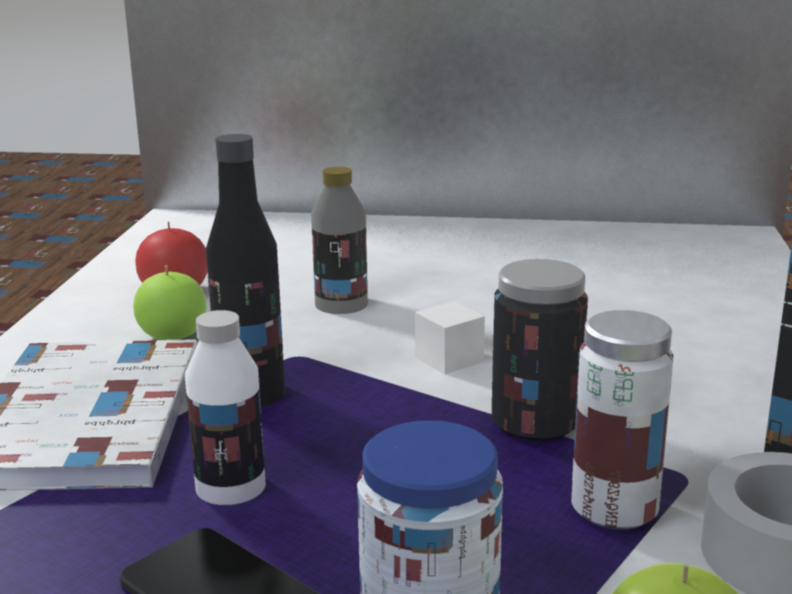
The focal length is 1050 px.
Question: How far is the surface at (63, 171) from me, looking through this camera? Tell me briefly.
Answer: I'd estimate 514.2 centimeters.

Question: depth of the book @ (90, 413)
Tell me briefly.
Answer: It's roughly 86.2 centimeters from the lens.

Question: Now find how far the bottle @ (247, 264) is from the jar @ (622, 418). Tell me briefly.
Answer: They're about 33.6 centimeters apart.

